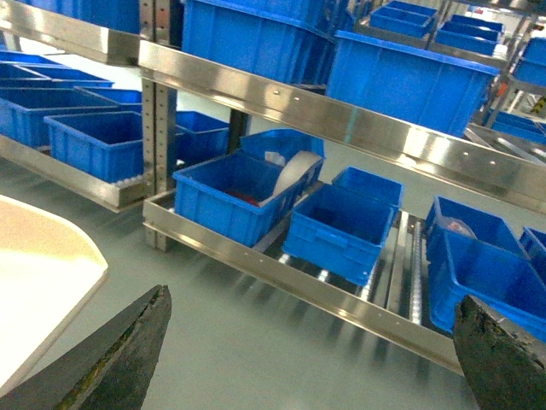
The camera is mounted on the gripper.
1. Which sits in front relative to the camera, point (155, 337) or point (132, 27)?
Point (155, 337).
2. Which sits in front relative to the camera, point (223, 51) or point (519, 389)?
Point (519, 389).
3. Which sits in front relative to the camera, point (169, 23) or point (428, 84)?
Point (428, 84).
